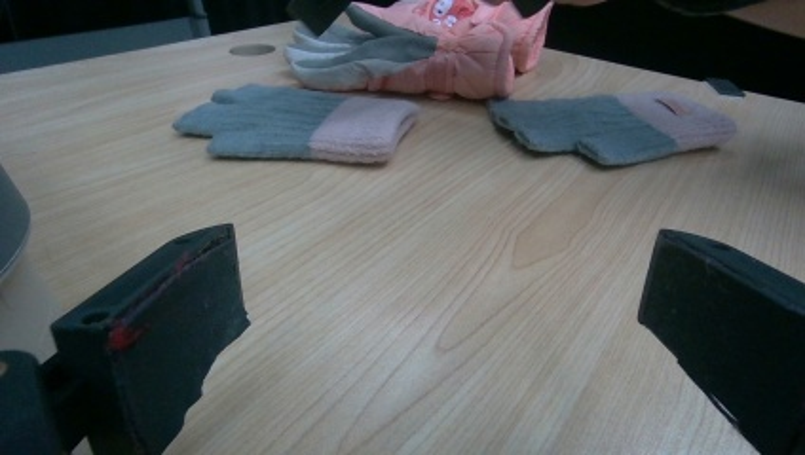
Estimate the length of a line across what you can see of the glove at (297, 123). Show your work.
Physical size: about 15.9 cm
Edges: (179, 118), (409, 128)
Size in pixels = sqrt((409 - 179)^2 + (128 - 118)^2) = 230 px
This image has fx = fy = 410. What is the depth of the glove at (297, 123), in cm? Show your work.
Depth = focal length * physical size / size in pixels = 410 * 15.9 / 230 = 28.3 cm
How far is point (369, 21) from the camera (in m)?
0.365
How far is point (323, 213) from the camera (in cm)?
21.7
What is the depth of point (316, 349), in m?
0.150
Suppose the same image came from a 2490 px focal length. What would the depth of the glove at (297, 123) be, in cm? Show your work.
Depth = focal length * physical size / size in pixels = 2490 * 15.9 / 230 = 172.1 cm
